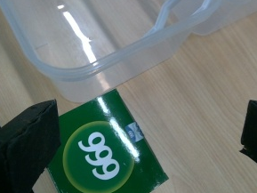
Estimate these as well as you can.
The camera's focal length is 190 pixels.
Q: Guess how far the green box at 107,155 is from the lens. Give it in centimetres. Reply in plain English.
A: The estimated depth of the green box at 107,155 from the camera is 15.0 cm.
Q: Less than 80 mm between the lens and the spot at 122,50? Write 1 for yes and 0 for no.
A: 0
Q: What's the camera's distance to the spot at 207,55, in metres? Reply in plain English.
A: The distance between the lens and the spot at 207,55 is 0.286 m.
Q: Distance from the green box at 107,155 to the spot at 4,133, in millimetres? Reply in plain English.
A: The Euclidean distance from the spot at 4,133 to the green box at 107,155 measures 96 mm.
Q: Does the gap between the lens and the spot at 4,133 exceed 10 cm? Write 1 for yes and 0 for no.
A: 0
